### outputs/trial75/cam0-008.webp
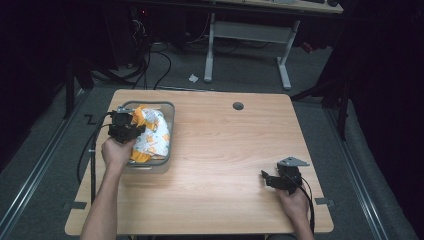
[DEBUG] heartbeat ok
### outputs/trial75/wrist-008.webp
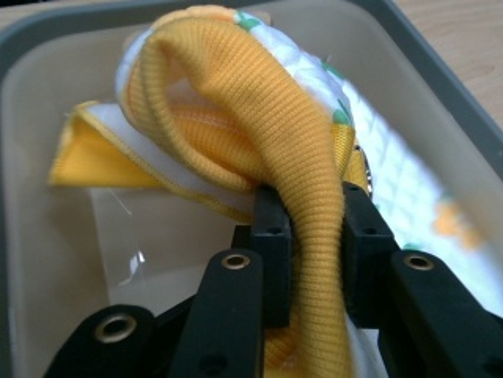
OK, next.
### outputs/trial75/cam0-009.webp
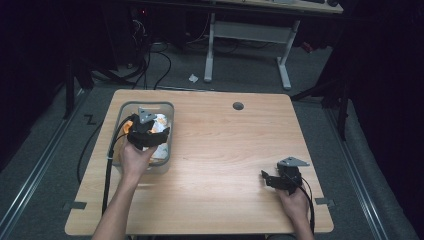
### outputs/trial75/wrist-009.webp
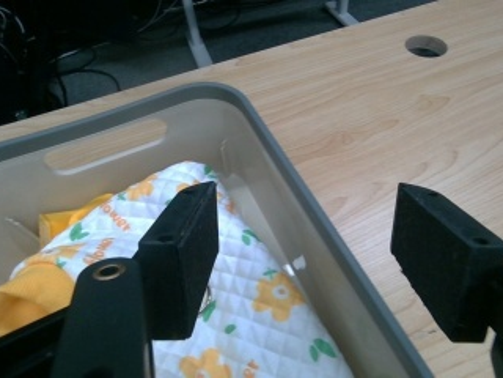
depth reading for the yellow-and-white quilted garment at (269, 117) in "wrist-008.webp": 9cm
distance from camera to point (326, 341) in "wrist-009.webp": 19cm
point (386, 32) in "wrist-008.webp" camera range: 18cm
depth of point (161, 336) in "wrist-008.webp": 6cm
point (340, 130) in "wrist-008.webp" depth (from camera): 10cm
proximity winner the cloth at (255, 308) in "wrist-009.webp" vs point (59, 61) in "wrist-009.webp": the cloth at (255, 308) in "wrist-009.webp"
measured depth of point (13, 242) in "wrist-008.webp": 12cm
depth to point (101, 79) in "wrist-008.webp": 18cm
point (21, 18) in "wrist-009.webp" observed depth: 155cm
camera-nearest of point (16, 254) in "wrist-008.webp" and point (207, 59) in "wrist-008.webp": point (207, 59) in "wrist-008.webp"
